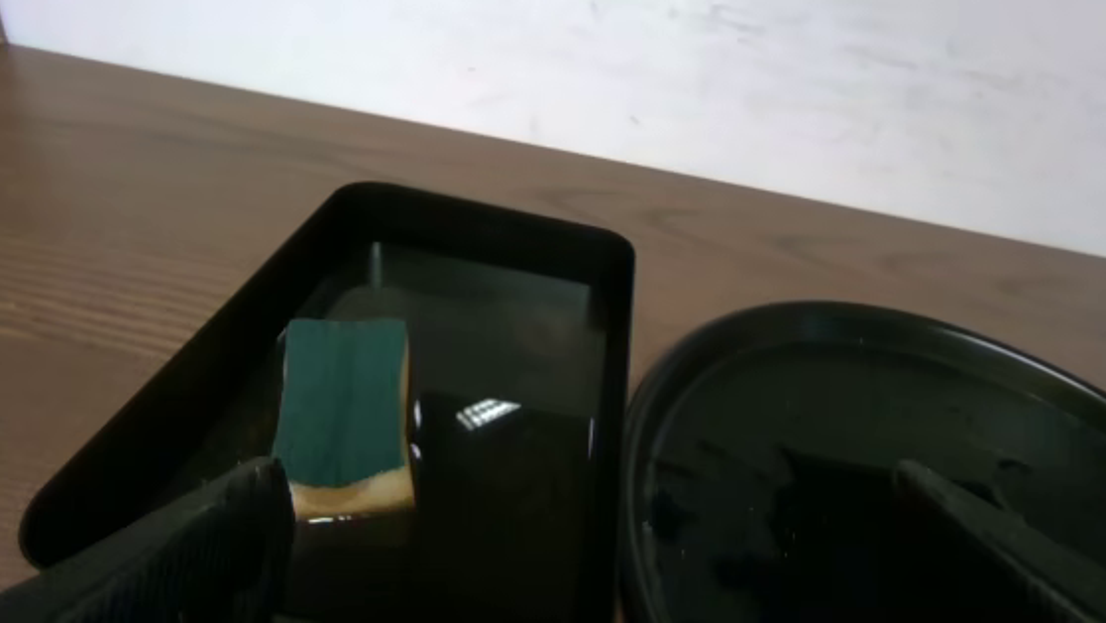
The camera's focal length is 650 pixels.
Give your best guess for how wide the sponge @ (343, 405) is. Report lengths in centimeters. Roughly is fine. 5 centimeters
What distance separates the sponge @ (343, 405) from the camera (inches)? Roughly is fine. 10 inches
